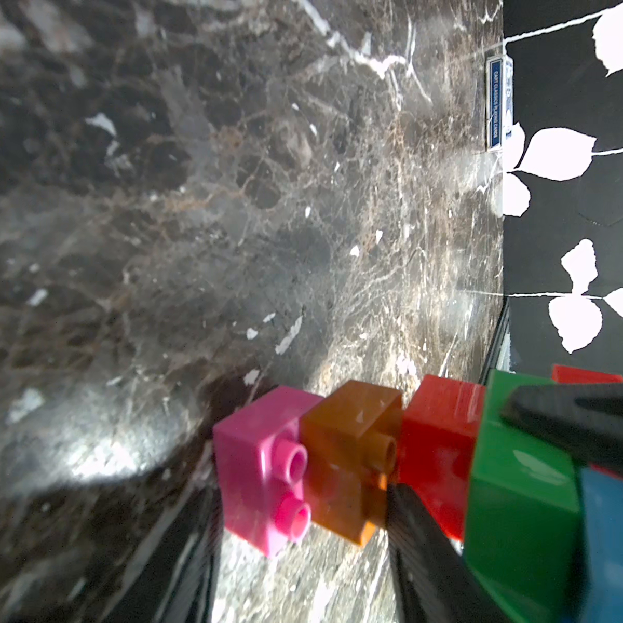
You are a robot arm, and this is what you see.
- the green bar at x=524, y=511 lateral side: right
- hand-frame displacement to the pink brick at x=261, y=457: 0.4 inches to the left, 0.5 inches up, 0.1 inches forward
